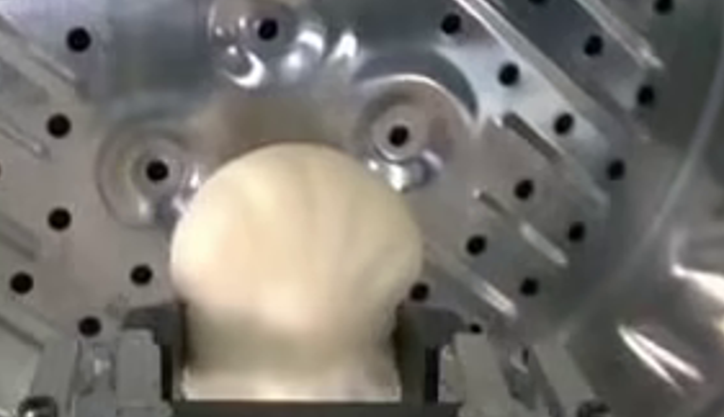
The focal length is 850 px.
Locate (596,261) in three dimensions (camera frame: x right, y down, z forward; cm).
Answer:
(7.2, 1.6, 27.9)

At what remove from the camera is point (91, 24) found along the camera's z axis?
0.705 ft

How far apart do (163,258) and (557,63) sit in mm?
129

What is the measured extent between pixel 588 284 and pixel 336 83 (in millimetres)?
107

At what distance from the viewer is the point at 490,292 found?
0.274 meters

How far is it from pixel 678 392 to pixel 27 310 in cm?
18.1

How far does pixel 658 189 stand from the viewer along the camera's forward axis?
0.903 ft

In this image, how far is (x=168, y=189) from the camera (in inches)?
9.25

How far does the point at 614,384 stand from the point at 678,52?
0.327ft

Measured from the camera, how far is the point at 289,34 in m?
0.229

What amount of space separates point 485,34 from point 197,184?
0.304 ft

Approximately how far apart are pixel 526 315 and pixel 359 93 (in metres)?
0.093

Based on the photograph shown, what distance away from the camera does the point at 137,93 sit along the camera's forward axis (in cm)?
22.4

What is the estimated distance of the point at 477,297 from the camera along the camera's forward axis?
273 mm

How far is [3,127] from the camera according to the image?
0.719ft

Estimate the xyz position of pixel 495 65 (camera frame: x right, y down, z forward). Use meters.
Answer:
(0.038, -0.042, 0.249)

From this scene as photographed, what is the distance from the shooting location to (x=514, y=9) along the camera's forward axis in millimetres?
245

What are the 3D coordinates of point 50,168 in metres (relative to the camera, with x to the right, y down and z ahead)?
(-0.087, -0.011, 0.226)
